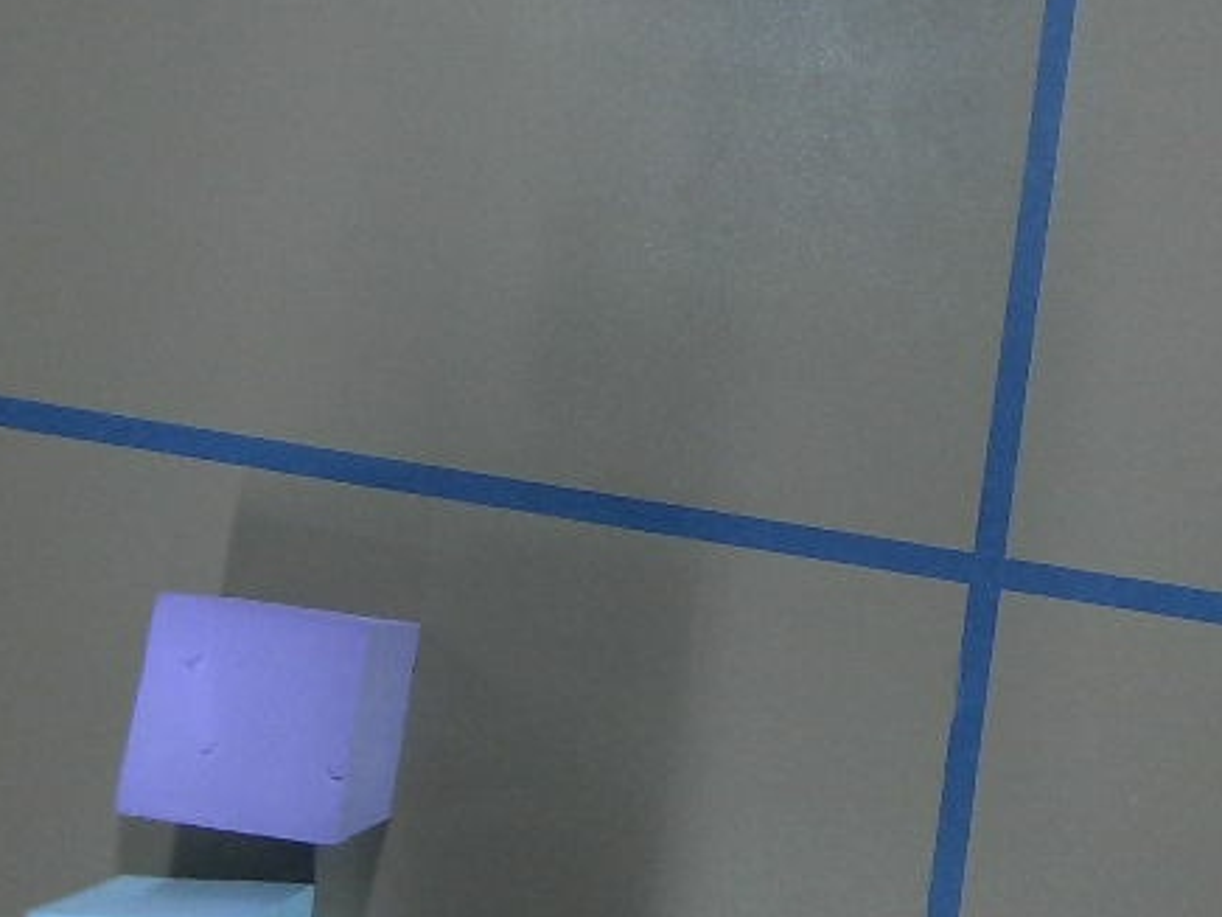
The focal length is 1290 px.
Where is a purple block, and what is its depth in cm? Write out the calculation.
Position in the image: (270, 705)
Opposite edges: (137, 699), (401, 739)
Apparent size = √((401 − 137)² + (739 − 699)²) = 267 px
Real size ≈ 7.7 cm
Depth = focal length × real size ÷ apparent size = 1290 × 7.7 ÷ 267 = 37.2 cm
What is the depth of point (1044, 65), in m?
0.439
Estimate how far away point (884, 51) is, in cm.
44.2
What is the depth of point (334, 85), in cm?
44.5
